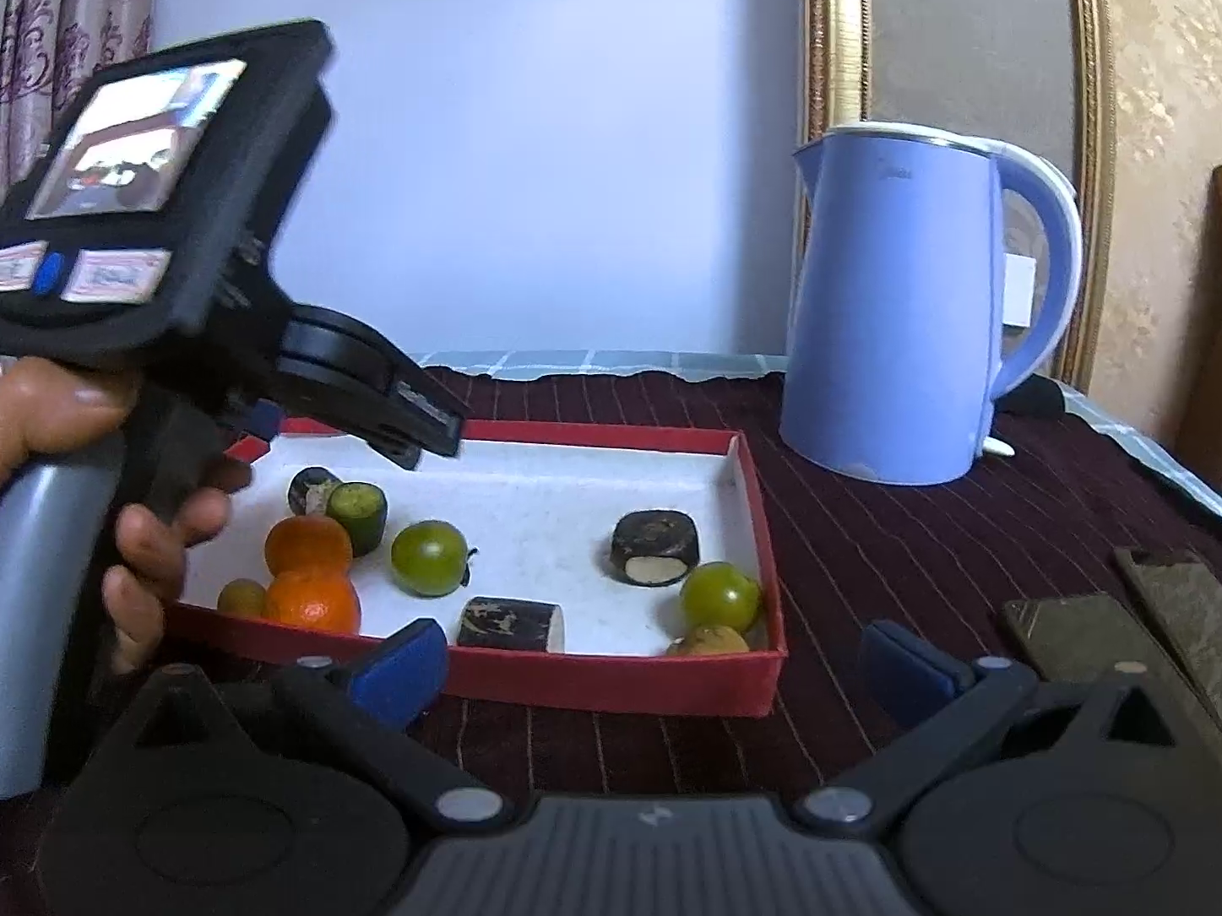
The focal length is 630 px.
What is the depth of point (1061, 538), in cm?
32.2
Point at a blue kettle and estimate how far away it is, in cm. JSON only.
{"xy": [912, 306], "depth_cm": 35.9}
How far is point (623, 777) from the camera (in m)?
0.19
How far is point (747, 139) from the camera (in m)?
0.75
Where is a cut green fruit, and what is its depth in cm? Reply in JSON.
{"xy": [359, 509], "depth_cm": 29.0}
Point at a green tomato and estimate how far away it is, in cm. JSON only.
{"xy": [430, 559], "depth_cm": 26.3}
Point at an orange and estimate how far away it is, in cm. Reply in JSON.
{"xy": [308, 547], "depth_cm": 25.0}
